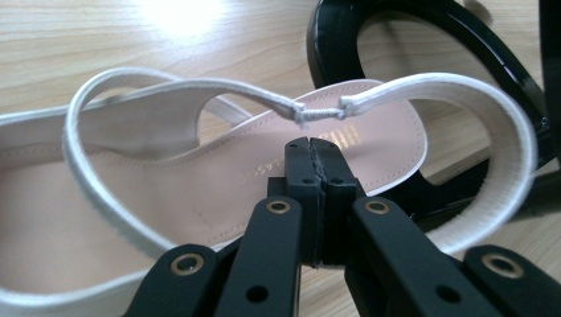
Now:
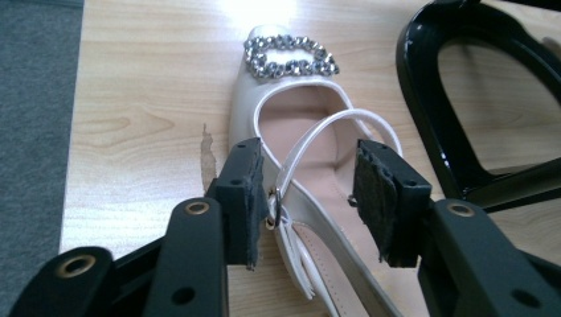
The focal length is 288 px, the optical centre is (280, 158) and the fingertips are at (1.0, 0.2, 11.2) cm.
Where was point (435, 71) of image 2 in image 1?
[356, 60]
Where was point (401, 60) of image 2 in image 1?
[312, 52]
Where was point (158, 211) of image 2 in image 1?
out of view
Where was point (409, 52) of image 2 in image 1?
[320, 41]
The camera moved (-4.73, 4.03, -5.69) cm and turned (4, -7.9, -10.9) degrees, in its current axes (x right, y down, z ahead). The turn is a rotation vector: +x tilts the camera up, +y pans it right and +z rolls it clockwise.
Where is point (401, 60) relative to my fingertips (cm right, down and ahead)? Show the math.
Match in image 1: (312, 52)
Lens distortion: small
With the camera's turn undone = (312, 52) rotated by (-4, 7.9, 10.9) degrees = (370, 83)
Parallax in x = 370 - 401 = -31 px
Pixels from centre = 370 - 280 = 90 px
Depth = (focal length * move right - pixels from centre * move ahead) / parallax = (288 * (-4.73) - 90 * (-5.69)) / (-31) = (-1362.24 - (-512.1)) / (-31) = -850.14 / (-31) = 27.4 cm
Right of the camera: about 11.6 cm
Down from the camera: about -9.5 cm
Offset = (right, down, depth) - fingertips = (11.6, -9.5, 27.4) - (1.0, 0.2, 11.2) = (10.6, -9.7, 16.2) cm
If I closed now, would that point be between the fingertips? no
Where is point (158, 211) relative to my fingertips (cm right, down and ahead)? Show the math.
Match in image 1: out of view, so can't triangulate
Estimated depth: about 15.8 cm
Right of the camera = (x - centre x) * depth / focal length = (158 - 280) * 15.8 / 288 = -6.7 cm
Down from the camera = (y - centre y) * depth / focal length = (211 - 158) * 15.8 / 288 = 2.9 cm
Offset = (right, down, depth) - fingertips = (-6.7, 2.9, 15.8) - (1.0, 0.2, 11.2) = (-7.7, 2.7, 4.6) cm
If I closed now, would that point be between the fingertips? no
